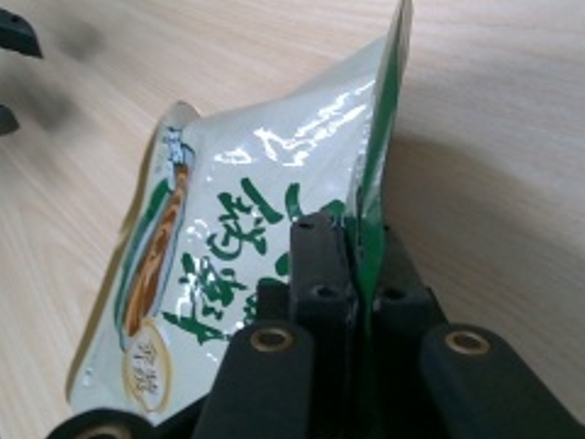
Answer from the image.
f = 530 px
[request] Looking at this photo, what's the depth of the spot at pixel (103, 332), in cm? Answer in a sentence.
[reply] Looking through the camera, the spot at pixel (103, 332) is about 18.4 centimetres away.
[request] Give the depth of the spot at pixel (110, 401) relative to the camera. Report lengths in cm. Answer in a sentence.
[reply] The camera is separated from the spot at pixel (110, 401) by 17.4 centimetres.
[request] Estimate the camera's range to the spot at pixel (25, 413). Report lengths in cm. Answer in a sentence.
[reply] The range from the camera to the spot at pixel (25, 413) is 21.7 centimetres.
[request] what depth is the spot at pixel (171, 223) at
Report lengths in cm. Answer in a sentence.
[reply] The camera depth at the spot at pixel (171, 223) is 16.8 centimetres.
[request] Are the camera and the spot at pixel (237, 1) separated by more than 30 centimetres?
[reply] No
